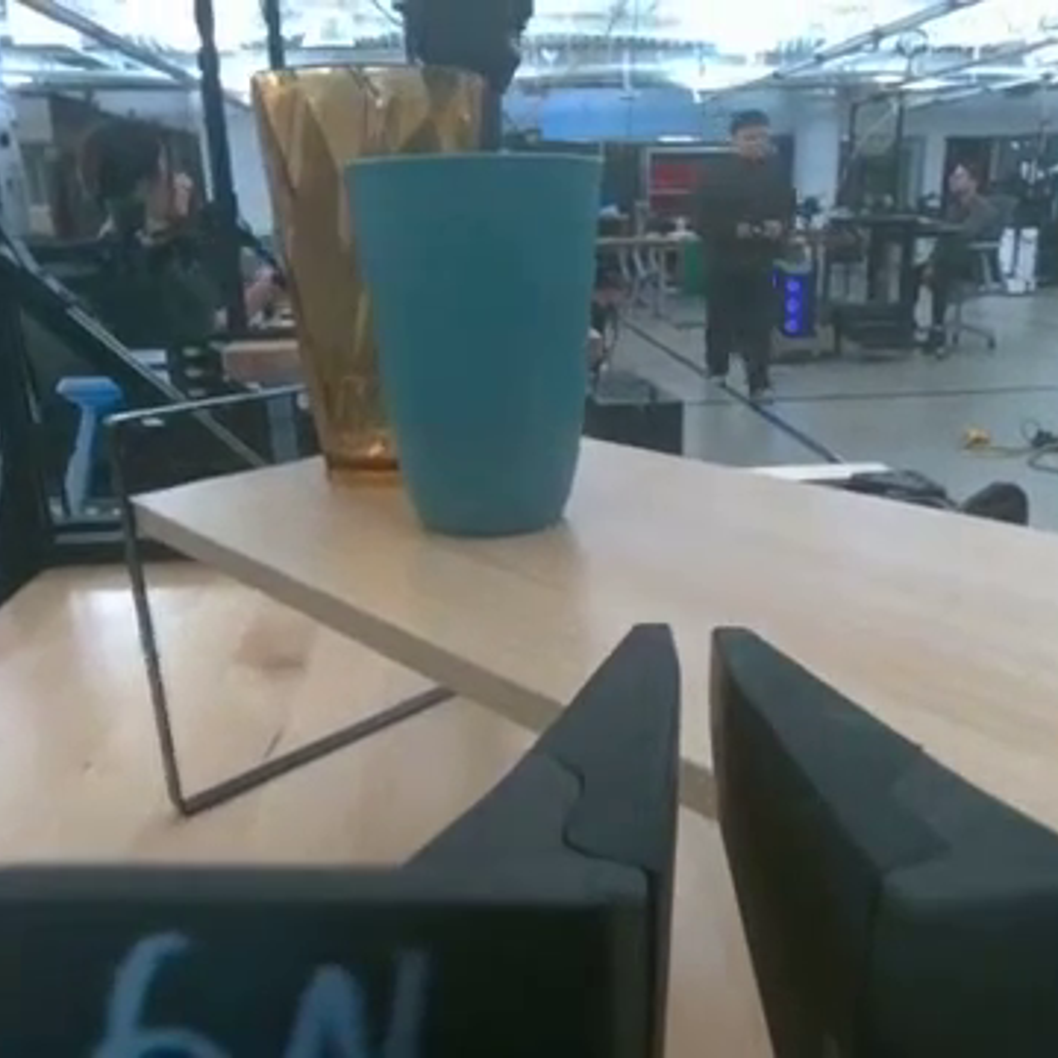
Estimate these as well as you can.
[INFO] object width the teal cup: 7.0 centimetres
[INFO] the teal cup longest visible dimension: 12.5 centimetres
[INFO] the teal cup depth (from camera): 29.0 centimetres
